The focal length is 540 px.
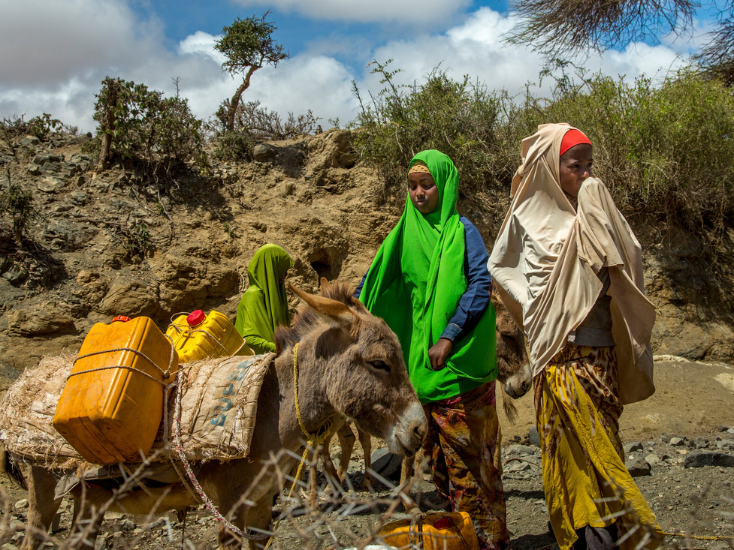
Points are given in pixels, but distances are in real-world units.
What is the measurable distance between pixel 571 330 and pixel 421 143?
23.1ft

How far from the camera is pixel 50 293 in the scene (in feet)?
21.8

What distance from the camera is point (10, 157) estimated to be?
26.3 ft

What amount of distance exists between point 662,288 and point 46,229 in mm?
10007

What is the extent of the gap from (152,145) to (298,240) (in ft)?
8.64

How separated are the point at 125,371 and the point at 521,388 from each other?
3608mm

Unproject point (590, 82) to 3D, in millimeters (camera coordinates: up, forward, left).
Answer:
(3654, 10404, -4250)

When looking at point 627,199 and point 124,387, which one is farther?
point 627,199

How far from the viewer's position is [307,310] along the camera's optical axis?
3.24 metres

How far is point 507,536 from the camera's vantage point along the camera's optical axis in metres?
3.29

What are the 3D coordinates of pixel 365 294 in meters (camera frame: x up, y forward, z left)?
(-0.14, 3.86, 0.01)

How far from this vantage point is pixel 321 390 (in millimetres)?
2953

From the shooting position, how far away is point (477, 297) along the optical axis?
3.37 meters

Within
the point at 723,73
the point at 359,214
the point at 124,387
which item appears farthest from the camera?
the point at 723,73

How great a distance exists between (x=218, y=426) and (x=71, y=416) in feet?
2.25

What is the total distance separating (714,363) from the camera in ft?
29.9

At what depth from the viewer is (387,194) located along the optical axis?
9398mm

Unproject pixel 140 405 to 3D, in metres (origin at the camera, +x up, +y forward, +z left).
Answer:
(-0.65, 2.67, 1.12)

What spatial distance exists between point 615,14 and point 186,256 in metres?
11.6

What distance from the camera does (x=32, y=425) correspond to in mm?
3013

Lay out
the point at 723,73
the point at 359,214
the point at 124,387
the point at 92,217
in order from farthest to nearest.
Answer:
1. the point at 723,73
2. the point at 359,214
3. the point at 92,217
4. the point at 124,387

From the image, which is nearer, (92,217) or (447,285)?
(447,285)

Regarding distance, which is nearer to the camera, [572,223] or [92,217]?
[572,223]
